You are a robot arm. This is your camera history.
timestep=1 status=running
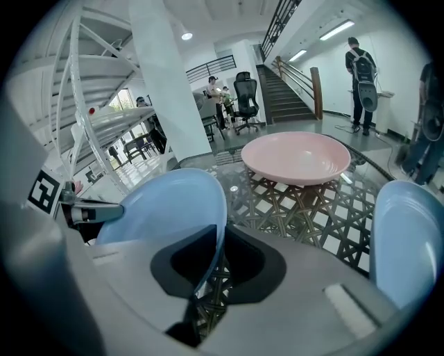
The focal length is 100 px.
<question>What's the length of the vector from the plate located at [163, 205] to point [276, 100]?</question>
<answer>3.51 m</answer>
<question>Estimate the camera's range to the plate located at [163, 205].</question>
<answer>0.15 m</answer>
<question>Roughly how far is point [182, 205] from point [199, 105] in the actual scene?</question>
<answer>1.78 m</answer>
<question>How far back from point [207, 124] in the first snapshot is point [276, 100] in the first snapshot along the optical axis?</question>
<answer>0.76 m</answer>
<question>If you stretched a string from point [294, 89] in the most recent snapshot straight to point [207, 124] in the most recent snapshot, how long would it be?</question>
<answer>4.71 m</answer>
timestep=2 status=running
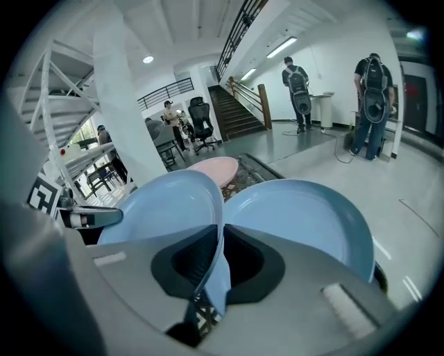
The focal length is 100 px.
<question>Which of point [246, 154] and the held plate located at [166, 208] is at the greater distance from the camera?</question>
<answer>point [246, 154]</answer>
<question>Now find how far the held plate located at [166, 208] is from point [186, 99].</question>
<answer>6.72 m</answer>
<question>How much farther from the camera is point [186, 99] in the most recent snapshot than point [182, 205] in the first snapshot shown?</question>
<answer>4.87 m</answer>
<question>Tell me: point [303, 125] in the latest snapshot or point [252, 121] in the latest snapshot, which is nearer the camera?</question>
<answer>point [303, 125] in the latest snapshot</answer>
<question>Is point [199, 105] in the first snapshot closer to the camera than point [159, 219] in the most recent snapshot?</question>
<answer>nope</answer>
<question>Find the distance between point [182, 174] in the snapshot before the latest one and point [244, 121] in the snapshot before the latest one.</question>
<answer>2.39 m</answer>
